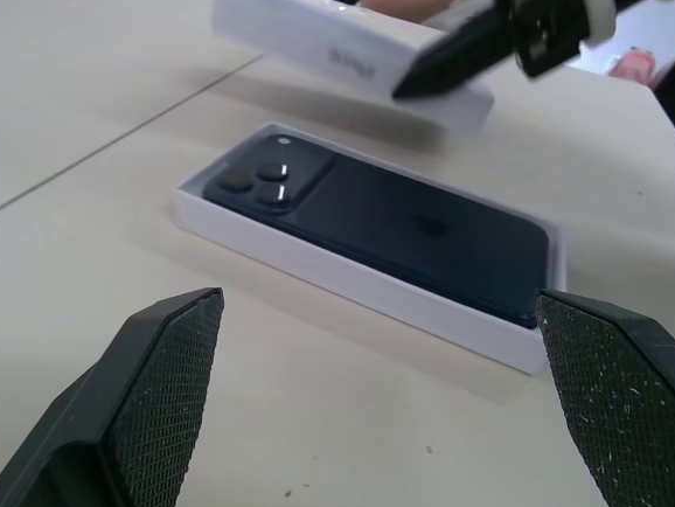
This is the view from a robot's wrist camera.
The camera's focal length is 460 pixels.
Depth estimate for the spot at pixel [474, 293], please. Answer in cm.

Roughly 18.2cm

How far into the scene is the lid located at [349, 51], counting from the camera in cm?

Roughly 26.0cm

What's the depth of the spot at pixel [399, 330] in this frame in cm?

Roughly 18.7cm

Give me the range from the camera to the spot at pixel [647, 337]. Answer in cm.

Roughly 7.2cm

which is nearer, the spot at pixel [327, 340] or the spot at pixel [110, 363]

The spot at pixel [110, 363]

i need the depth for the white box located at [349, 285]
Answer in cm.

Roughly 19.1cm

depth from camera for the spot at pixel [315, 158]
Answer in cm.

Roughly 24.2cm

